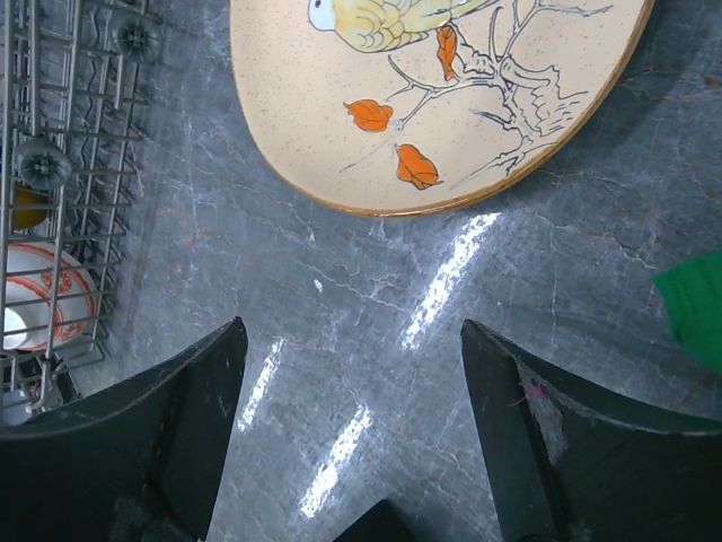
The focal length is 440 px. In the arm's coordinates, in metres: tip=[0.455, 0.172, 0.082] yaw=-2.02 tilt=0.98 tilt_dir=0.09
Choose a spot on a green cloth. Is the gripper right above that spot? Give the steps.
Green cloth: pixel (690, 288)
Where the gripper would land: (443, 308)
Offset right in the picture ≈ 0.091 m
Offset up in the picture ≈ 0.018 m
Picture right, in the arm's axes = (cos(yaw), sin(yaw)) = (cos(-2.02), sin(-2.02)) = (-0.434, -0.901)
Picture up, in the arm's axes = (-sin(yaw), cos(yaw)) = (0.901, -0.434)
Move = offset right · picture right + offset up · picture up = 0.091 · (-0.434, -0.901) + 0.018 · (0.901, -0.434) = (-0.023, -0.090) m
Target = tip + move = (0.455, 0.172) + (-0.023, -0.090) = (0.432, 0.082) m
Distance to move = √((-0.023)² + (-0.090)²) = 0.093 m
Lined up (within 0.02 m)? 0.093 ≥ 0.02, so no
